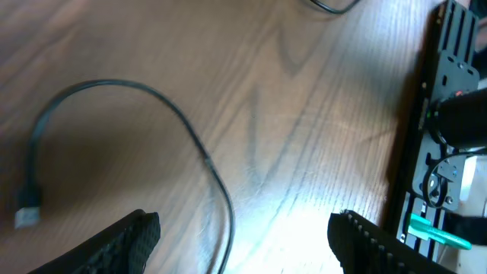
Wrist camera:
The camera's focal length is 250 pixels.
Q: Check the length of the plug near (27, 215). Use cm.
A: Approx. 3.3 centimetres
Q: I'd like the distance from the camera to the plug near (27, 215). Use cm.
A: Approx. 19.4 centimetres
